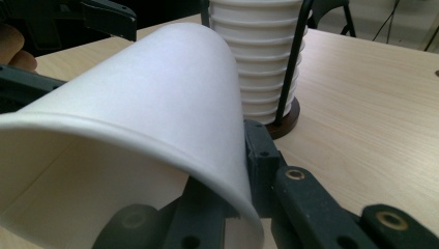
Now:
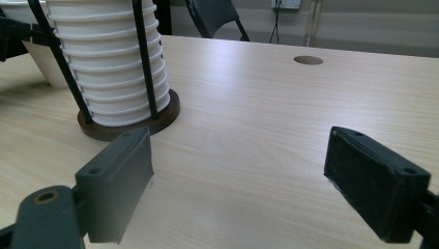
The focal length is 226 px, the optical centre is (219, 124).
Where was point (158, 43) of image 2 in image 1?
[302, 49]
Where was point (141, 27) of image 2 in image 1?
[299, 36]
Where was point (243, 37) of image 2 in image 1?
[348, 26]
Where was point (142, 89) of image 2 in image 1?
[275, 96]
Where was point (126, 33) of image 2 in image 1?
[282, 41]
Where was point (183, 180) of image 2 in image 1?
hidden
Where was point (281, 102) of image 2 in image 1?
[420, 131]
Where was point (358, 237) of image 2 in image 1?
out of view
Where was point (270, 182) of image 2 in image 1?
hidden
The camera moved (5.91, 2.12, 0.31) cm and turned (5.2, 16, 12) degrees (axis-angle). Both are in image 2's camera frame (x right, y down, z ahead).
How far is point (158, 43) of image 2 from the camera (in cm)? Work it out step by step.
Match in image 1: (302, 49)
Lens distortion: small
With the camera's turn undone = (302, 49) rotated by (-5.2, -16, -12) degrees = (221, 66)
Shift in x = 221 - 158 = 63 px
Pixels from centre = 221 - 219 = 2 px
Depth = (focal length * move right - pixels from centre * move ahead) / shift = (226 * 5.91 - 2 * 0.31) / 63 = (1335.66 - 0.62) / 63 = 1335.04 / 63 = 21.2 cm
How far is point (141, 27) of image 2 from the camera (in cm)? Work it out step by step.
Match in image 1: (299, 36)
Lens distortion: small
With the camera's turn undone = (299, 36) rotated by (-5.2, -16, -12) degrees = (216, 55)
Shift in x = 216 - 141 = 75 px
Pixels from centre = 216 - 219 = -3 px
Depth = (focal length * move right - pixels from centre * move ahead) / shift = (226 * 5.91 - (-3) * 0.31) / 75 = (1335.66 - (-0.93)) / 75 = 1336.59 / 75 = 17.8 cm
